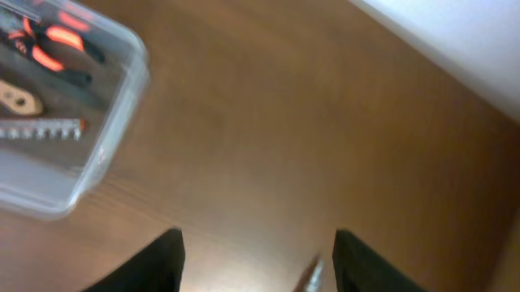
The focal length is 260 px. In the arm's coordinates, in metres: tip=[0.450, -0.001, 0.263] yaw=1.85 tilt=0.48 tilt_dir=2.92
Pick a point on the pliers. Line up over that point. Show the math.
Pliers: at (41, 32)
Spot straight below the gripper: (209, 168)
Gap right in the picture ≈ -0.195 m
Gap up in the picture ≈ 0.163 m
Picture right, in the arm's axes = (cos(yaw), sin(yaw)) = (cos(1.85), sin(1.85)) = (-0.276, 0.961)
Picture up, in the arm's axes = (-sin(yaw), cos(yaw)) = (-0.961, -0.276)
Move = gap right × picture right + gap up × picture up = -0.195 × (-0.276, 0.961) + 0.163 × (-0.961, -0.276) = (-0.103, -0.232) m
Target = tip + move = (0.450, -0.001) + (-0.103, -0.232) = (0.347, -0.233) m
Distance to move = √((-0.103)² + (-0.232)²) = 0.254 m
Lined up before the move (within 0.02 m)? 0.254 ≥ 0.02, so no
